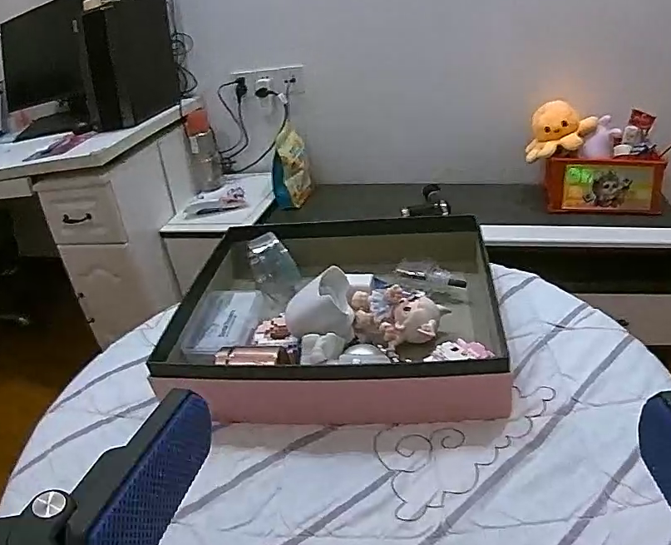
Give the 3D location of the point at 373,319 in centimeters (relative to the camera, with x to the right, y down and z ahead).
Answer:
(3.2, 4.0, 44.0)

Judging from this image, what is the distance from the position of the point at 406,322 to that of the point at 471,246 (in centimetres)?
15.5

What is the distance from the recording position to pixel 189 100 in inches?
61.13

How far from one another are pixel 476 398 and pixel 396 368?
65 mm

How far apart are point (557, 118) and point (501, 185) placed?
31.1cm

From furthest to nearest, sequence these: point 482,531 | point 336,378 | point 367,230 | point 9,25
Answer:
point 9,25 > point 367,230 > point 336,378 > point 482,531

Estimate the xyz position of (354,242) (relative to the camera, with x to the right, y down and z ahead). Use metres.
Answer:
(0.021, -0.032, 0.560)

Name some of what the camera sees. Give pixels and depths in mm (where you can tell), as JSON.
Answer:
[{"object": "low black-and-white cabinet", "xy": [590, 229], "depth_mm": 1191}, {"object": "white cup", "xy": [320, 304], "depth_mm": 407}, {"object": "clear bottle", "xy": [274, 265]}, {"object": "doll", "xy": [402, 316], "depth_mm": 430}, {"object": "clear flat case", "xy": [219, 325]}, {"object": "orange toy box", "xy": [606, 183], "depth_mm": 1206}]

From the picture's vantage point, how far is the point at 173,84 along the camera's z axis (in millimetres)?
1503

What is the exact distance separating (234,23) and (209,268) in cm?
122.3

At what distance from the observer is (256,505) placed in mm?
327

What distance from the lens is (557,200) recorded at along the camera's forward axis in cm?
127.6

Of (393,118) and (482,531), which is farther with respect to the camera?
(393,118)

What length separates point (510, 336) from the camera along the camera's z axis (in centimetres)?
43.4

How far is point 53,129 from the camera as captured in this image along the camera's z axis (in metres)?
1.542

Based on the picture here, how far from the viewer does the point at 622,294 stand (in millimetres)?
1159

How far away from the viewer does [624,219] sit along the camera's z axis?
121.0 centimetres
